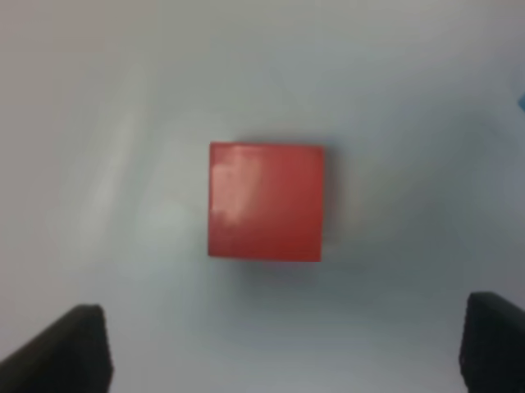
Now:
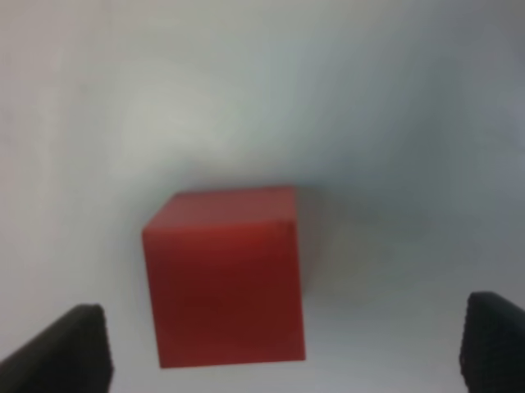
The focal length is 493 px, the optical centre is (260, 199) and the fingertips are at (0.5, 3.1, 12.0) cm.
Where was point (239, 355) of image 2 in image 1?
[269, 250]
